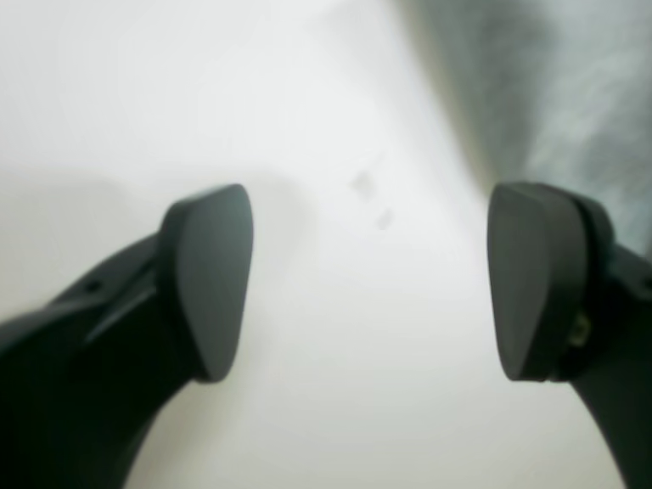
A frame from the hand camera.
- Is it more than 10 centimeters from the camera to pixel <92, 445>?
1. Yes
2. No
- 2
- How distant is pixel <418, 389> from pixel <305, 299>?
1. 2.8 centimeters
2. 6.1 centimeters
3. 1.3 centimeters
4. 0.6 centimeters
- 2
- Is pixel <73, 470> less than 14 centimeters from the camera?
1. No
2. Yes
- 2
